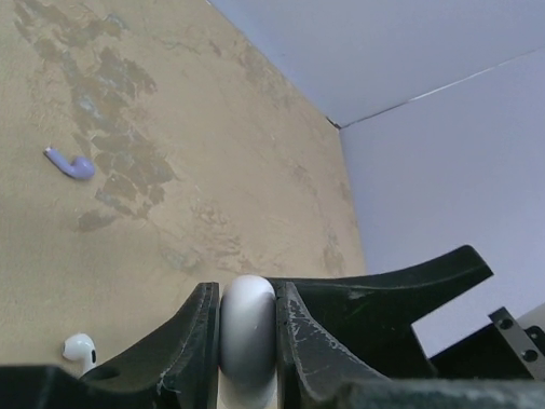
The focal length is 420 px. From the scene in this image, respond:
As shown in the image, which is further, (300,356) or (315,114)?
(315,114)

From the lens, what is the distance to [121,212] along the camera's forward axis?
1.012 feet

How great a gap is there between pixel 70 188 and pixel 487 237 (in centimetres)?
65.4

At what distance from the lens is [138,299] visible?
0.977 ft

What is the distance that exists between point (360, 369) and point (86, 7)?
368 mm

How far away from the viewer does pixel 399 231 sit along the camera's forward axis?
779 mm

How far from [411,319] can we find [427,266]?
29 mm

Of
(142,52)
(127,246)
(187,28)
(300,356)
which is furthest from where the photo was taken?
(187,28)

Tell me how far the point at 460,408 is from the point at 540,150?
80.1 centimetres

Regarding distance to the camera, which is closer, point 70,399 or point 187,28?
point 70,399

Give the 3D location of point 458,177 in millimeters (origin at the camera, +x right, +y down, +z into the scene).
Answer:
(333, -48, 753)

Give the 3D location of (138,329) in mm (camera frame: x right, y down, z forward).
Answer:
(-94, 88, 290)

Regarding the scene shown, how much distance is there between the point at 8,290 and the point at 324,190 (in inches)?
20.83

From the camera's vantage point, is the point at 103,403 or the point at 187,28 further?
the point at 187,28

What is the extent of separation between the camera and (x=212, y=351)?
84 mm

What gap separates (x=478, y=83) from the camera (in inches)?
30.86

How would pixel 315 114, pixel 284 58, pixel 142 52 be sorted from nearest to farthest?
pixel 142 52, pixel 284 58, pixel 315 114

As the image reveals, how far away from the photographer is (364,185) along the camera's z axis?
84.2cm

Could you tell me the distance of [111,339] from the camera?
0.881ft

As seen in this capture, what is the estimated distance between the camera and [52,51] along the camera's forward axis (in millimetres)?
298

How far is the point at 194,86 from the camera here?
0.446m

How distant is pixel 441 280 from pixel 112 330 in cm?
20.5

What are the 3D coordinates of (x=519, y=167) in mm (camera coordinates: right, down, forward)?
(417, -61, 705)
